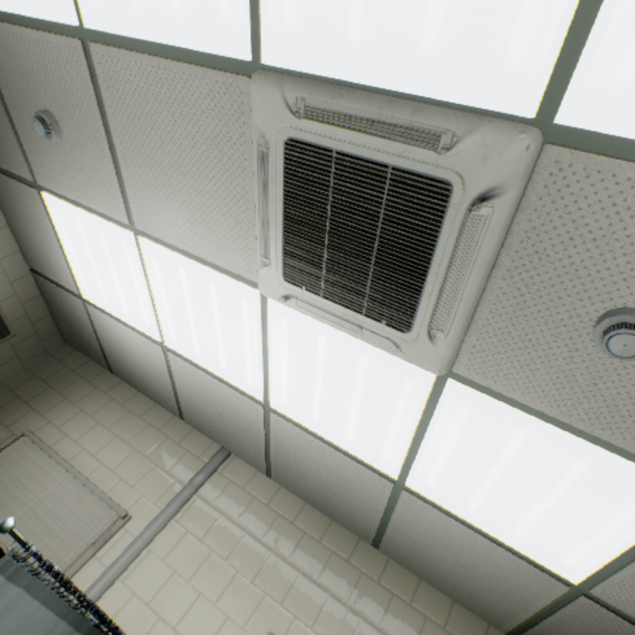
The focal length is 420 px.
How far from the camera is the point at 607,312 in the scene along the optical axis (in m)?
1.32

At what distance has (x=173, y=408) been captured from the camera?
381 cm

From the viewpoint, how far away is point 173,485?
3.40 m

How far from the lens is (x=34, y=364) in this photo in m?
4.28

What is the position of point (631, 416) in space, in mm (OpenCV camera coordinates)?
(1104, 349, 1466)

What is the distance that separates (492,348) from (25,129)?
301 cm

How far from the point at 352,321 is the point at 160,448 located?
2.63 m

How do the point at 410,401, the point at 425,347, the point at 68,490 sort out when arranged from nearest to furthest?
1. the point at 425,347
2. the point at 410,401
3. the point at 68,490

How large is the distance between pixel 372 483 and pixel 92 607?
5.31 ft

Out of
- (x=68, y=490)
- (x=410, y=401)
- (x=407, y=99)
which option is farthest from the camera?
(x=68, y=490)

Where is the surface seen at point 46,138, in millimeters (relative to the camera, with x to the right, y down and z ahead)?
(-1570, -1032, 2412)

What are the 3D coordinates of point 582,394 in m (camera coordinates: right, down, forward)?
(0.97, 0.28, 1.52)

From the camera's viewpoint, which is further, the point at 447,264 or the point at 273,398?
the point at 273,398

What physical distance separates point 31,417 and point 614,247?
4.50 metres

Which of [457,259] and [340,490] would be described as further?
[340,490]

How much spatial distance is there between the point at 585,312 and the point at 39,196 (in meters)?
3.42

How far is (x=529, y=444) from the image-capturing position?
1780 millimetres

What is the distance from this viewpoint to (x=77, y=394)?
4.03 meters

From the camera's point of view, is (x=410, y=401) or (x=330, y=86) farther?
(x=410, y=401)

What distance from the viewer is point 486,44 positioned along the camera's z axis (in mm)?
1141

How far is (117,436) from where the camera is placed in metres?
3.70

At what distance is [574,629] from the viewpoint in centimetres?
230

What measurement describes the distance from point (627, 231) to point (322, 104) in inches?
39.6
